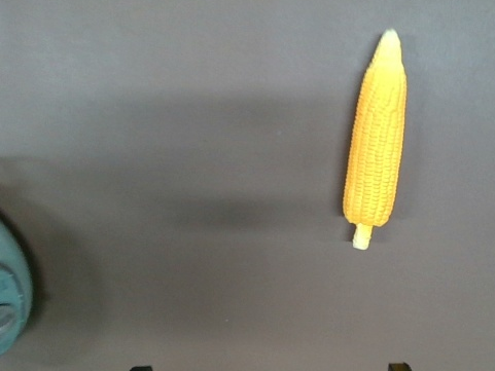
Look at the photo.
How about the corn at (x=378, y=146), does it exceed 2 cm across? yes
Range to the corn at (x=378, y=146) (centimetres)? 36.7 cm
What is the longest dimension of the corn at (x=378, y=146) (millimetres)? 211 mm
